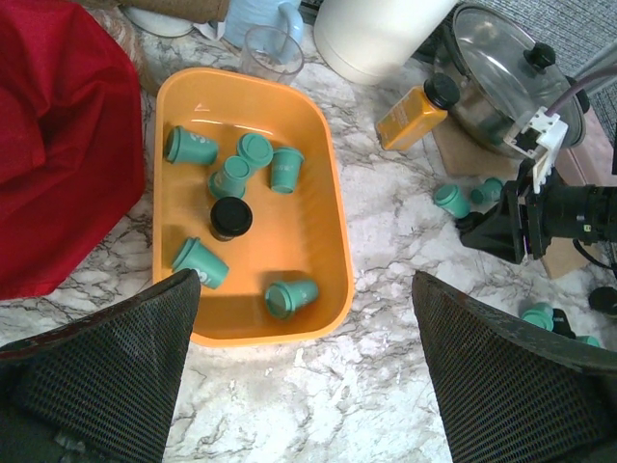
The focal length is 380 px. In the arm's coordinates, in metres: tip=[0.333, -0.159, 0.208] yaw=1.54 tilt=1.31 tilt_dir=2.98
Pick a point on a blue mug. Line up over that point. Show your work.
Blue mug: at (249, 16)
Going straight down, the gripper lands at: (196, 339)
Offset right in the image ≈ 0.006 m
Offset up in the image ≈ 0.327 m
Image right, in the arm's axes = (cos(yaw), sin(yaw)) = (cos(1.54), sin(1.54)) = (0.031, 1.000)
Image up, in the arm's axes = (-sin(yaw), cos(yaw)) = (-1.000, 0.031)
Move = offset right × image right + offset up × image up = 0.006 × (0.031, 1.000) + 0.327 × (-1.000, 0.031) = (-0.327, 0.016) m
Target = tip + move = (0.333, -0.159) + (-0.327, 0.016) = (0.006, -0.143) m
Length of the move = √((-0.327)² + 0.016²) = 0.327 m
Lined up before the move (within 0.02 m)? 0.327 ≥ 0.02, so no
